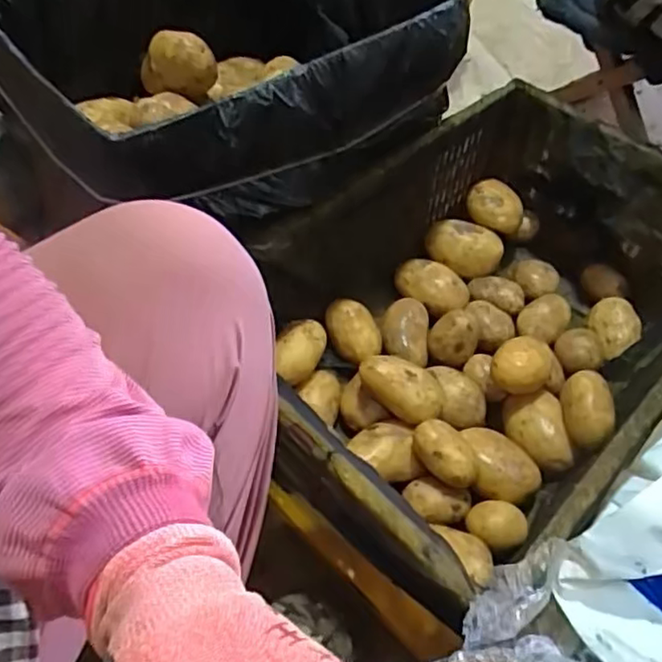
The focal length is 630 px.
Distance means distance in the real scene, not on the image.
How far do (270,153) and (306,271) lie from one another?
164 millimetres

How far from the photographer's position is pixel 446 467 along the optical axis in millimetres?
647

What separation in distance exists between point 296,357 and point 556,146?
0.506m

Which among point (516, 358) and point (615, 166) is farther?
point (615, 166)

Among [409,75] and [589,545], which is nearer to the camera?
[589,545]

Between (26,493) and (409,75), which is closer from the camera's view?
(26,493)

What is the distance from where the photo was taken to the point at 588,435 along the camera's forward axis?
673mm

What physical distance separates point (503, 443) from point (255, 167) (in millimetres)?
406

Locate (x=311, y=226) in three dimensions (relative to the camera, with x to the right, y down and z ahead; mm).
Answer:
(-21, -115, 691)

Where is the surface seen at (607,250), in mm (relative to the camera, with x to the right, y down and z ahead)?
(395, -115, 870)

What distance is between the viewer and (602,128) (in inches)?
32.14

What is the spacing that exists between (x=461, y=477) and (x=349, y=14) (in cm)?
60.4

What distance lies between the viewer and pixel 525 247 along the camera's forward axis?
97.1 centimetres

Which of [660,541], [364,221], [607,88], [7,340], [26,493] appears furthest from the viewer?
[607,88]

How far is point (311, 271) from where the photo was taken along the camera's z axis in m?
0.735

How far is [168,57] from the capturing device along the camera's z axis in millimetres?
800

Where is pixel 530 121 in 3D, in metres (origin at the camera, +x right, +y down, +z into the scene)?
(0.286, -0.300, 0.872)

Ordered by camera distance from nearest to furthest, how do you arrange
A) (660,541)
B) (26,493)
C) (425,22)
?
(26,493), (660,541), (425,22)

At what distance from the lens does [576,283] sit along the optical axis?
3.045 ft

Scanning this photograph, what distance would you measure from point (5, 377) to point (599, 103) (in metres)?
1.198

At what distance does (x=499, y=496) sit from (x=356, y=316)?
27.5 centimetres

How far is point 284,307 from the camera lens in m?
0.736

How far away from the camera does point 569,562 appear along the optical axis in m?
0.481
